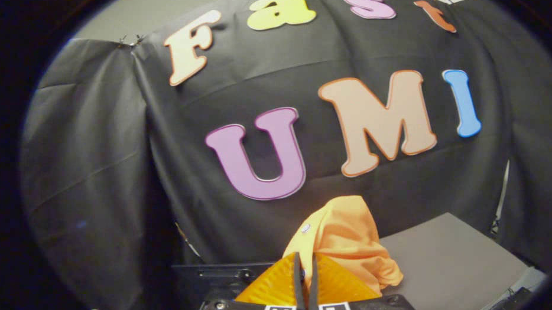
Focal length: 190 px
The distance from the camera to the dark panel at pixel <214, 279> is 0.38 m.
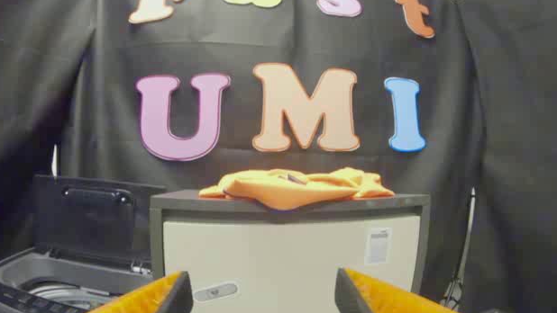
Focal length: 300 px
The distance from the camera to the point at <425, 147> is 0.97 m.
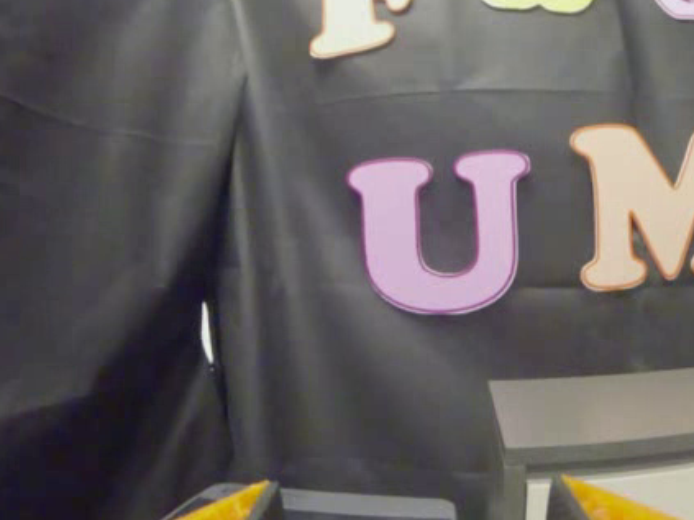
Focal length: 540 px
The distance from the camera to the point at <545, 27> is 0.83 m.
